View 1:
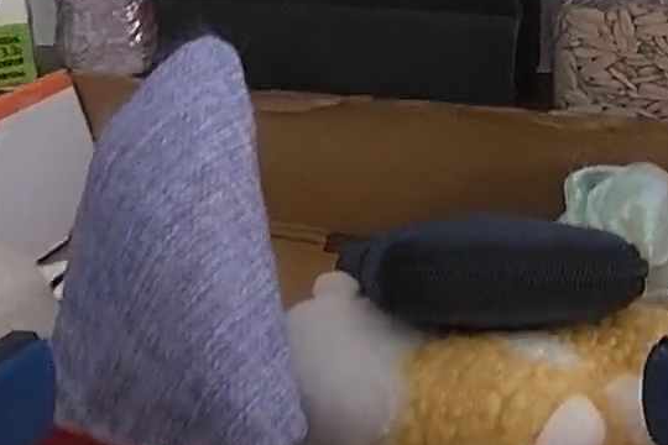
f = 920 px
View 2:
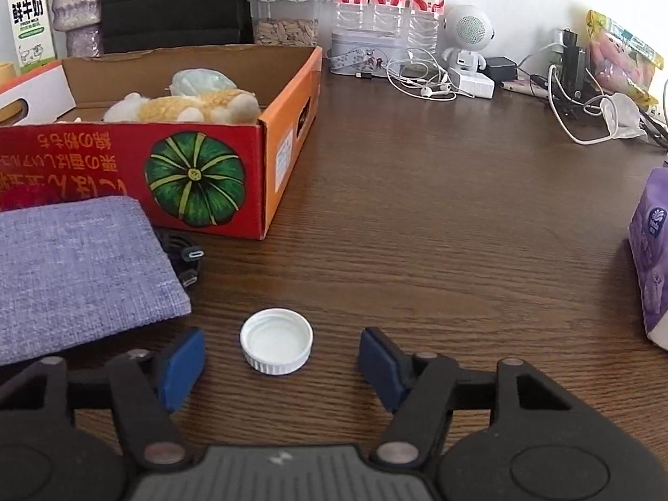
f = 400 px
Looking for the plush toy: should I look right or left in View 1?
right

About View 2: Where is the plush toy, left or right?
left

